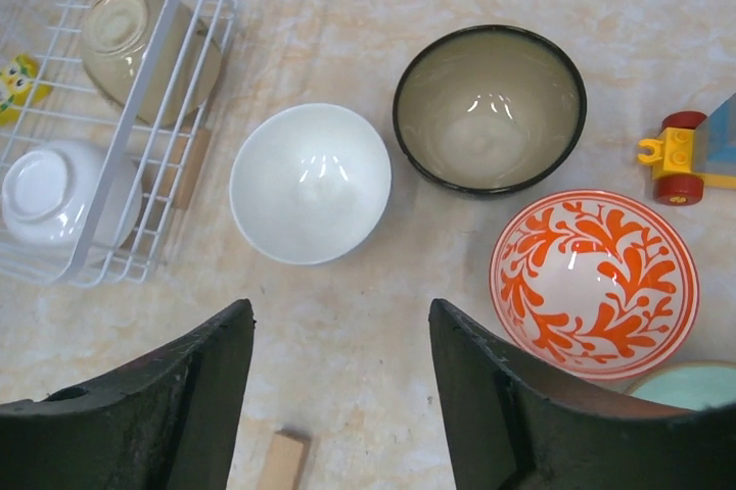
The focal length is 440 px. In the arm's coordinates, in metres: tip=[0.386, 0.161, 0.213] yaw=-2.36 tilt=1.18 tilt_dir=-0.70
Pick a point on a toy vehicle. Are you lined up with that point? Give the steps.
Toy vehicle: at (727, 153)
Where the gripper would land if lowered straight down: (400, 352)
Gap right in the image: about 0.207 m
Gap up in the image: about 0.110 m
Image right, in the arm's axes = (cos(yaw), sin(yaw)) = (cos(-2.36), sin(-2.36)) = (-0.710, -0.704)
Image up, in the arm's axes = (-sin(yaw), cos(yaw)) = (0.704, -0.710)
Move = gap right * image right + gap up * image up = 0.207 * (-0.710, -0.704) + 0.110 * (0.704, -0.710) = (-0.070, -0.224) m
Goal = tip + move = (0.386, 0.161) + (-0.070, -0.224) = (0.316, -0.063) m
Length of the move = sqrt((-0.070)^2 + (-0.224)^2) = 0.235 m
Lined up (within 0.02 m)? 0.235 >= 0.02, so no
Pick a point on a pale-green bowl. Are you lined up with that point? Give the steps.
Pale-green bowl: at (710, 388)
Where the gripper would land if lowered straight down: (400, 352)
Gap right in the image: about 0.176 m
Gap up in the image: about -0.025 m
Image right, in the arm's axes = (cos(yaw), sin(yaw)) = (cos(-2.36), sin(-2.36)) = (-0.710, -0.704)
Image up, in the arm's axes = (-sin(yaw), cos(yaw)) = (0.704, -0.710)
Move = gap right * image right + gap up * image up = 0.176 * (-0.710, -0.704) + (-0.025) * (0.704, -0.710) = (-0.143, -0.106) m
Goal = tip + move = (0.386, 0.161) + (-0.143, -0.106) = (0.243, 0.055) m
Length of the move = sqrt((-0.143)^2 + (-0.106)^2) = 0.178 m
Lined up (within 0.02 m)? 0.178 >= 0.02, so no
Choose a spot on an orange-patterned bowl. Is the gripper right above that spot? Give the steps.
Orange-patterned bowl: at (594, 282)
Where the gripper would land if lowered straight down: (400, 352)
Gap right in the image: about 0.136 m
Gap up in the image: about 0.044 m
Image right, in the arm's axes = (cos(yaw), sin(yaw)) = (cos(-2.36), sin(-2.36)) = (-0.710, -0.704)
Image up, in the arm's axes = (-sin(yaw), cos(yaw)) = (0.704, -0.710)
Move = gap right * image right + gap up * image up = 0.136 * (-0.710, -0.704) + 0.044 * (0.704, -0.710) = (-0.066, -0.127) m
Goal = tip + move = (0.386, 0.161) + (-0.066, -0.127) = (0.320, 0.034) m
Length of the move = sqrt((-0.066)^2 + (-0.127)^2) = 0.143 m
Lined up (within 0.02 m)? 0.143 >= 0.02, so no
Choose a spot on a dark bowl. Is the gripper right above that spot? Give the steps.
Dark bowl: at (489, 108)
Where the gripper would land if lowered straight down: (400, 352)
Gap right in the image: about 0.076 m
Gap up in the image: about 0.177 m
Image right, in the arm's axes = (cos(yaw), sin(yaw)) = (cos(-2.36), sin(-2.36)) = (-0.710, -0.704)
Image up, in the arm's axes = (-sin(yaw), cos(yaw)) = (0.704, -0.710)
Move = gap right * image right + gap up * image up = 0.076 * (-0.710, -0.704) + 0.177 * (0.704, -0.710) = (0.071, -0.179) m
Goal = tip + move = (0.386, 0.161) + (0.071, -0.179) = (0.457, -0.018) m
Length of the move = sqrt(0.071^2 + (-0.179)^2) = 0.193 m
Lined up (within 0.02 m)? 0.193 >= 0.02, so no
